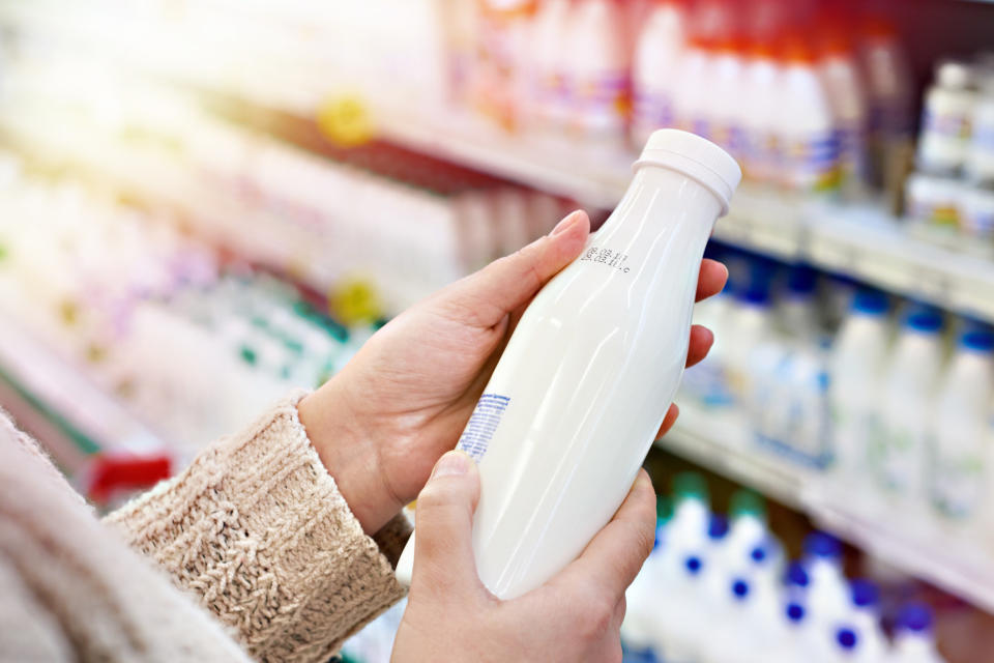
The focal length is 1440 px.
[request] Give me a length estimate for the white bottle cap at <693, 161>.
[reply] 40mm
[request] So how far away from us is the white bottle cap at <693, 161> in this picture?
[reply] 582mm
